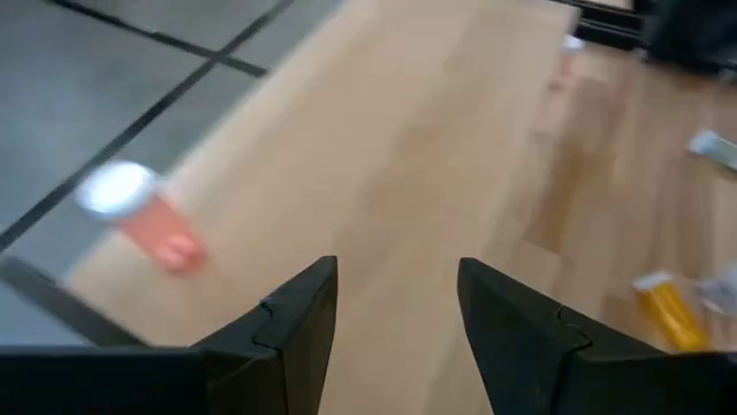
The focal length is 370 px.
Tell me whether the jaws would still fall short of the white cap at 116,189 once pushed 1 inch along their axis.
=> Yes
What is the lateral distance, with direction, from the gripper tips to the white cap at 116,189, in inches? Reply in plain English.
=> Roughly 4.6 inches left.
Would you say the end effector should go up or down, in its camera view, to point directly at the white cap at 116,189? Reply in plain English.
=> Direction: up.
